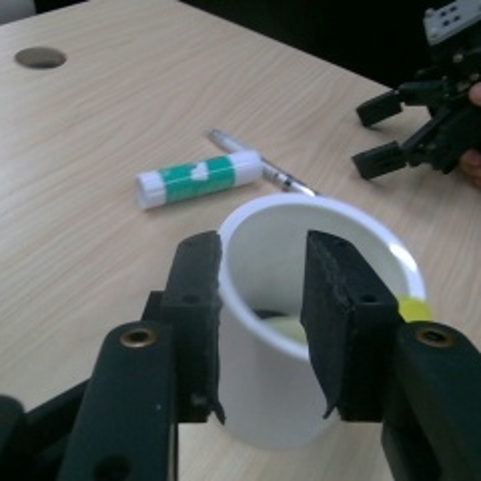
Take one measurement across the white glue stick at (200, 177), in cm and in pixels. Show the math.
Physical span ≈ 9.8 cm
Edges: (138, 192), (262, 164)
Apparent span = √((262 - 138)² + (192 - 164)²) = 127 px
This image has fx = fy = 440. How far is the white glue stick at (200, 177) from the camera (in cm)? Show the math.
Distance = focal length · physical span / apparent span = 440 · 9.8 / 127 = 34.0 cm
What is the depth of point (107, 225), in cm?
30.4
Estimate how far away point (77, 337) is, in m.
0.244
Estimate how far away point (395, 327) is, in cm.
7.6
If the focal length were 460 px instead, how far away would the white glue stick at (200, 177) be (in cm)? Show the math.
Distance = focal length · physical span / apparent span = 460 · 9.8 / 127 = 35.5 cm
